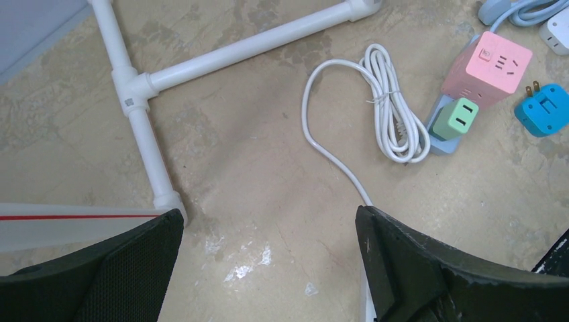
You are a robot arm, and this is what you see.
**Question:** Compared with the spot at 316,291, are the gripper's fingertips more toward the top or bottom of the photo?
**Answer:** Top

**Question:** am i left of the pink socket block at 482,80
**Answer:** Yes

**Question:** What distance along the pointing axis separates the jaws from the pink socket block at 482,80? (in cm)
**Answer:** 19.9 cm

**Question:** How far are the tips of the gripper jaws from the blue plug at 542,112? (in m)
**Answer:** 0.428 m

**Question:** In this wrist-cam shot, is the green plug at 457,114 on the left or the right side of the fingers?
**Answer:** Right

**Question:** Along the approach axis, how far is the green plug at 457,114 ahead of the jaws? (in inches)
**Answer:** 6.9 in

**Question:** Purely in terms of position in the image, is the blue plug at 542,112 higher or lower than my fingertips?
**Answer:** Higher

